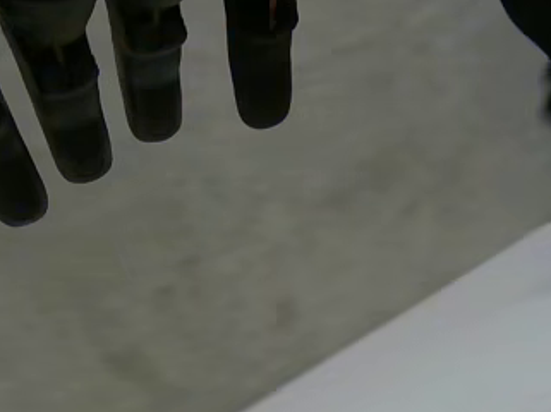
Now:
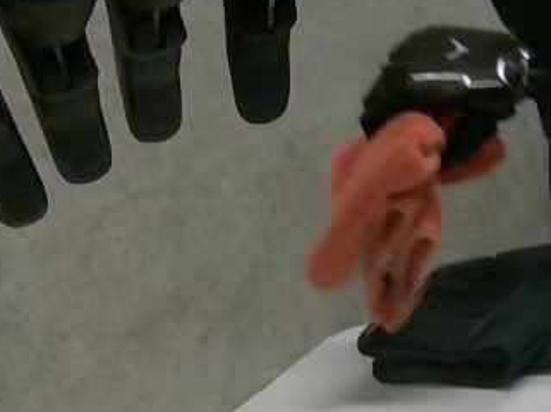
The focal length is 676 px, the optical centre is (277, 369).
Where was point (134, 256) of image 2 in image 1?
[337, 118]
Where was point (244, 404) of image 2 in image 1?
[448, 284]
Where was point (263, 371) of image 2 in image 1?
[471, 251]
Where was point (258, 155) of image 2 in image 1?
[480, 7]
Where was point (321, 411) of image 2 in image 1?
[534, 283]
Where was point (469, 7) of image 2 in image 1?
out of view
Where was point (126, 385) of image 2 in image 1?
[322, 253]
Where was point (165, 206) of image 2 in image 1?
[372, 65]
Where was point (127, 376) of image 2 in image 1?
[324, 244]
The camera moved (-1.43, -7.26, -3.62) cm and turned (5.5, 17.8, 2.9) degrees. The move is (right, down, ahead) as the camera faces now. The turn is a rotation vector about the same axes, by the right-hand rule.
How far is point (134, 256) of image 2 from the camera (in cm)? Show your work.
Same point in image 1: (337, 118)
Lens distortion: small
Corrected for the turn = (337, 118) rotated by (-5.5, -17.8, -2.9) degrees = (114, 188)
Parallax in y = 188 - 256 = -68 px
Pixels from centre = 188 - 369 = -181 px
Depth = (focal length * move down - pixels from centre * move ahead) / parallax = (676 * (-7.26) - (-181) * (-3.62)) / (-68) = (-4907.76 - 655.22) / (-68) = -5562.98 / (-68) = 81.8 cm
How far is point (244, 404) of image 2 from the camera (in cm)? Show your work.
Same point in image 1: (448, 284)
Lens distortion: small
Corrected for the turn = (448, 284) rotated by (-5.5, -17.8, -2.9) degrees = (231, 348)
Parallax in y = 348 - 404 = -56 px
Pixels from centre = 348 - 369 = -21 px
Depth = (focal length * move down - pixels from centre * move ahead) / parallax = (676 * (-7.26) - (-21) * (-3.62)) / (-56) = (-4907.76 - 76.02) / (-56) = -4983.78 / (-56) = 89.0 cm
